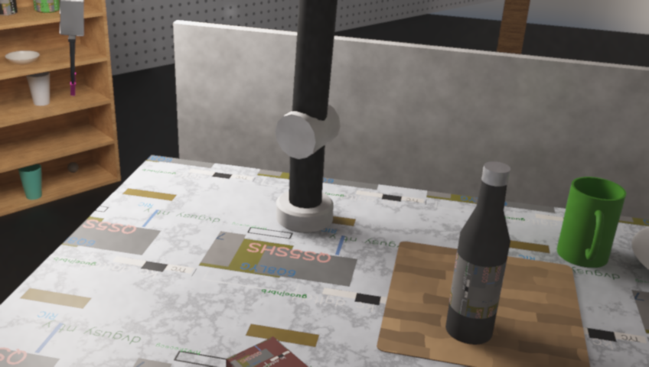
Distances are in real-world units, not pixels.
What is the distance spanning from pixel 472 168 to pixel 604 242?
0.399 m

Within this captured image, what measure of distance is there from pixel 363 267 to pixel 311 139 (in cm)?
20.1

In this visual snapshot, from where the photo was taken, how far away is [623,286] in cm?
103.5

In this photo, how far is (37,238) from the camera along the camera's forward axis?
2.256 metres

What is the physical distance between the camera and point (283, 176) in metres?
1.301

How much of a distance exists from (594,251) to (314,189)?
417mm

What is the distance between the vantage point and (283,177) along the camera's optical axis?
1295mm

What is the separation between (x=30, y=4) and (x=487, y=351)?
2055 mm

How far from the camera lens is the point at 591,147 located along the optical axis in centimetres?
135.5

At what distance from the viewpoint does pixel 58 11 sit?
2.329m

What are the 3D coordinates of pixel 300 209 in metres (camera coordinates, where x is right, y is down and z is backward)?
(-0.037, 0.040, -1.121)

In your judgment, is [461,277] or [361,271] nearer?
[461,277]

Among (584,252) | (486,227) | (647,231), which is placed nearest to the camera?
(486,227)

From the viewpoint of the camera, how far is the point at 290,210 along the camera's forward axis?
1.115 m

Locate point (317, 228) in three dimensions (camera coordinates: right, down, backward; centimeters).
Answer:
(-1.0, 7.0, -112.3)

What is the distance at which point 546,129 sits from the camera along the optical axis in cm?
135.7

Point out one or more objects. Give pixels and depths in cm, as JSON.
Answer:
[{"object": "bottle", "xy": [481, 261], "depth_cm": 84.4}]

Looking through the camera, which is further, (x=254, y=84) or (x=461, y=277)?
(x=254, y=84)
